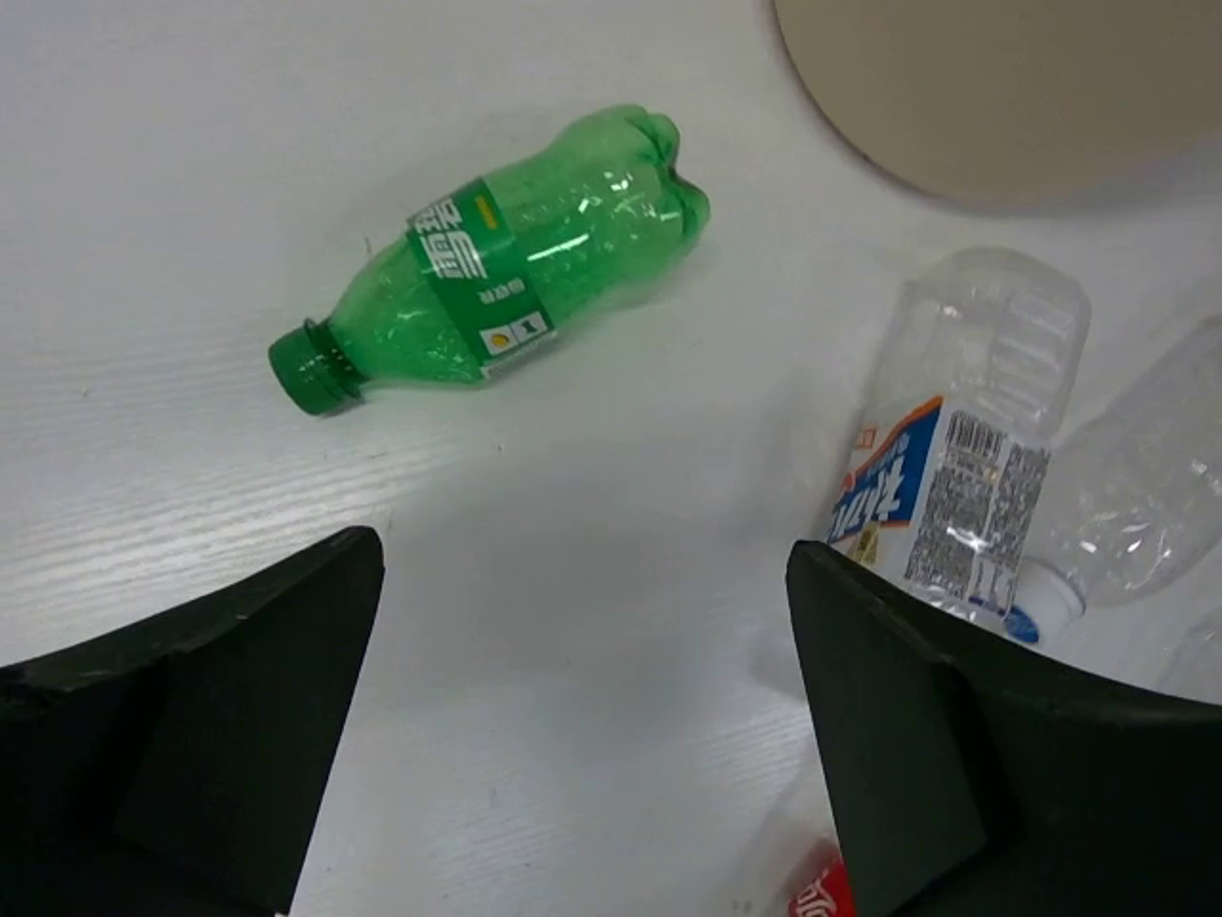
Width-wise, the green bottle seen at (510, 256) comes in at 5.5 centimetres.
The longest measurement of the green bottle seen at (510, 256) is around 15.1 centimetres.
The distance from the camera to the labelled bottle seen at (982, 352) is 28.1 centimetres.
